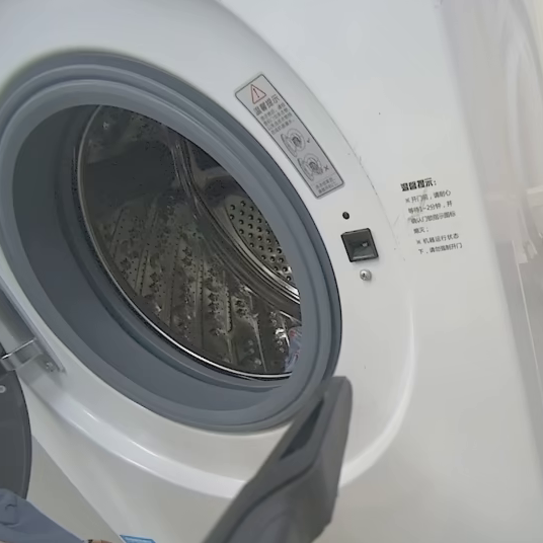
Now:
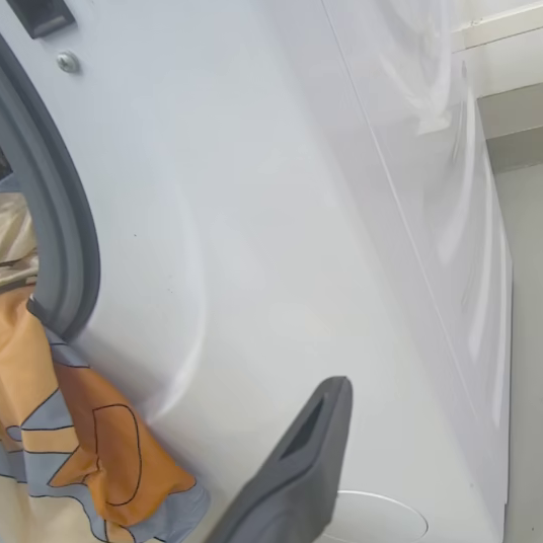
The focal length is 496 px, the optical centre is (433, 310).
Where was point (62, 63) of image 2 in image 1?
[362, 275]
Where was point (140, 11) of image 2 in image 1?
[428, 267]
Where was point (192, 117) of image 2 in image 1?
[438, 316]
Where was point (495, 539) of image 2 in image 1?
out of view
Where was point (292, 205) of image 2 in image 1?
[482, 367]
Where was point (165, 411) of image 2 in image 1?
[343, 484]
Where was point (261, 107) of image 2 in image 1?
[481, 318]
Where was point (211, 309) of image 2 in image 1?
[407, 420]
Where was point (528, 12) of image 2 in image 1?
out of view
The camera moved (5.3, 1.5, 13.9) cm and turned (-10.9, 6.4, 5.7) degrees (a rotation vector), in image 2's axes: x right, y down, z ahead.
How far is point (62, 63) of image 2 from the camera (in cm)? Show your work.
Same point in image 1: (362, 275)
Lens distortion: too large to triangulate
Depth ≈ 18.7 cm
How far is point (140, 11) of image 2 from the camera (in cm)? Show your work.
Same point in image 1: (428, 267)
Lens distortion: too large to triangulate
Depth ≈ 15.6 cm
